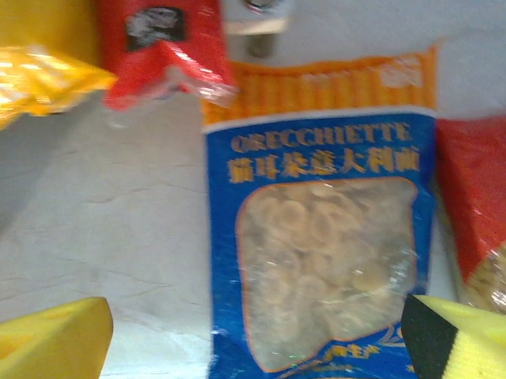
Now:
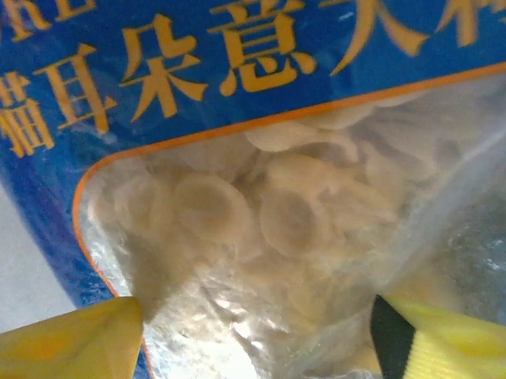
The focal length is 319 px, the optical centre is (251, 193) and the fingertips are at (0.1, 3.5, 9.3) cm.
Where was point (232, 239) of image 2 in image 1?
[297, 229]
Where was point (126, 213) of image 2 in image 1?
[261, 211]
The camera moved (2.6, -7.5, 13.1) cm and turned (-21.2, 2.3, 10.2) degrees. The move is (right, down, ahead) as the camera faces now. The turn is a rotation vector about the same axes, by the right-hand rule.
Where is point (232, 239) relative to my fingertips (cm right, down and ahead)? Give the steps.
Same point in image 1: (297, 229)
Lens distortion: small
Without the rotation = (297, 229) rotated by (21.2, -2.3, -10.2) degrees = (280, 102)
Parallax in y = 102 - 239 = -137 px
Pixels from centre = 102 - 193 = -91 px
Depth = (focal length * move down - pixels from centre * move ahead) / parallax = (319 * (-7.5) - (-91) * 13.1) / (-137) = (-2392.5 - (-1192.1)) / (-137) = -1200.4 / (-137) = 8.8 cm
Right of the camera = (x - centre x) * depth / focal length = (232 - 251) * 8.8 / 319 = -0.5 cm
Down from the camera = (y - centre y) * depth / focal length = (239 - 193) * 8.8 / 319 = 1.3 cm
From the fingertips = (right, down, depth) - fingertips = (-0.5, 1.3, 8.8) - (0.1, 3.5, 9.3) = (-0.6, -2.2, -0.5) cm
Would the fingertips close on that exact spot? no
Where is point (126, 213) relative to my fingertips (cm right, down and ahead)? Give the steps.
Same point in image 1: (261, 211)
Lens distortion: small
Without the rotation = (261, 211) rotated by (21.2, -2.3, -10.2) degrees = (241, 89)
Parallax in y = 89 - 213 = -124 px
Pixels from centre = 89 - 193 = -104 px
Depth = (focal length * move down - pixels from centre * move ahead) / parallax = (319 * (-7.5) - (-104) * 13.1) / (-124) = (-2392.5 - (-1362.4)) / (-124) = -1030.1 / (-124) = 8.3 cm
Right of the camera = (x - centre x) * depth / focal length = (126 - 251) * 8.3 / 319 = -3.3 cm
Down from the camera = (y - centre y) * depth / focal length = (213 - 193) * 8.3 / 319 = 0.5 cm
From the fingertips = (right, down, depth) - fingertips = (-3.3, 0.5, 8.3) - (0.1, 3.5, 9.3) = (-3.4, -3.0, -1.0) cm
Would the fingertips close on that exact spot? no
